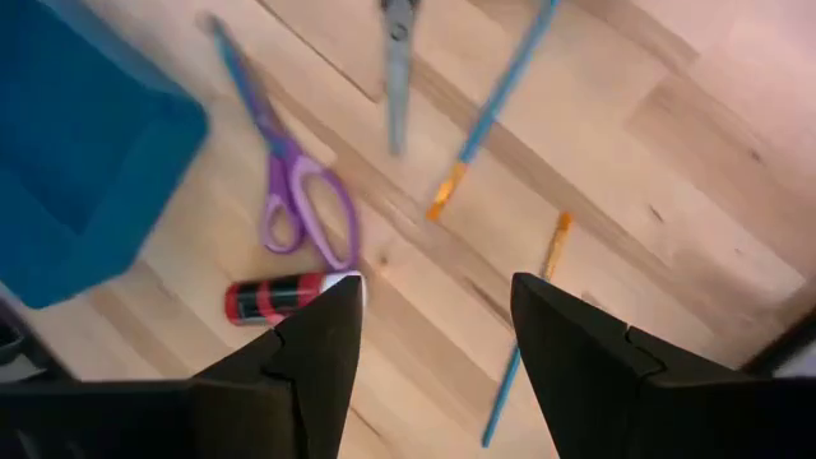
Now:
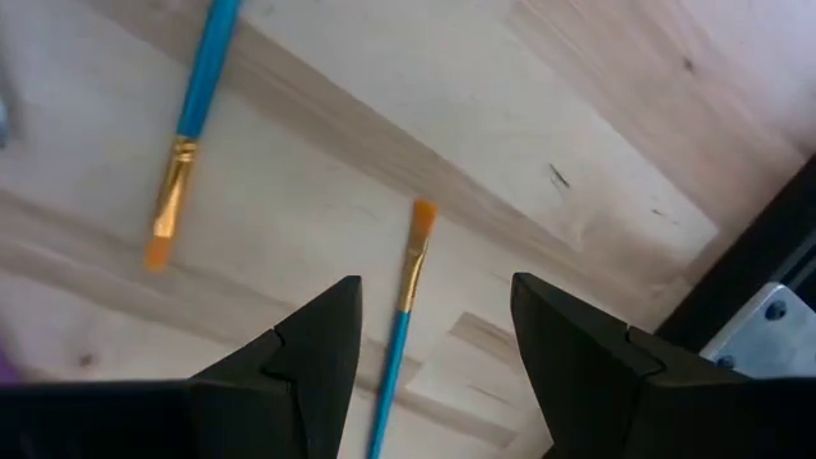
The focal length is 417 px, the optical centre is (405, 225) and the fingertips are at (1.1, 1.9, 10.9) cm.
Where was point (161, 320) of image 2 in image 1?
[424, 251]
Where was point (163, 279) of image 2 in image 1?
[431, 227]
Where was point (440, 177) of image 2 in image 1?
[577, 201]
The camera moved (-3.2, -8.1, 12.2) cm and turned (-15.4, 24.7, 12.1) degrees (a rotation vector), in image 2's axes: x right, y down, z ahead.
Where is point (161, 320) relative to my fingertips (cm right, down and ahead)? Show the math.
Same point in image 1: (424, 251)
Lens distortion: small
Corrected for the turn = (424, 251) rotated by (15.4, -24.7, -12.1) degrees = (227, 150)
Shift in y = 150 - 320 = -170 px
Pixels from centre = 150 - 225 = -75 px
Depth = (focal length * move down - pixels from centre * move ahead) / shift = (417 * (-8.1) - (-75) * 12.2) / (-170) = (-3377.7 - (-915)) / (-170) = -2462.7 / (-170) = 14.5 cm
Right of the camera = (x - centre x) * depth / focal length = (161 - 405) * 14.5 / 417 = -8.5 cm
Down from the camera = (y - centre y) * depth / focal length = (320 - 225) * 14.5 / 417 = 3.3 cm
Offset = (right, down, depth) - fingertips = (-8.5, 3.3, 14.5) - (1.1, 1.9, 10.9) = (-9.6, 1.4, 3.6) cm
Between the fingers? no
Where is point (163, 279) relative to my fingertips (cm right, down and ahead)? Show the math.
Same point in image 1: (431, 227)
Lens distortion: small
Corrected for the turn = (431, 227) rotated by (15.4, -24.7, -12.1) degrees = (228, 122)
Shift in y = 122 - 279 = -157 px
Pixels from centre = 122 - 225 = -103 px
Depth = (focal length * move down - pixels from centre * move ahead) / shift = (417 * (-8.1) - (-103) * 12.2) / (-157) = (-3377.7 - (-1256.6)) / (-157) = -2121.1 / (-157) = 13.5 cm
Right of the camera = (x - centre x) * depth / focal length = (163 - 405) * 13.5 / 417 = -7.8 cm
Down from the camera = (y - centre y) * depth / focal length = (279 - 225) * 13.5 / 417 = 1.7 cm
Offset = (right, down, depth) - fingertips = (-7.8, 1.7, 13.5) - (1.1, 1.9, 10.9) = (-8.9, -0.2, 2.6) cm
Between the fingers? no
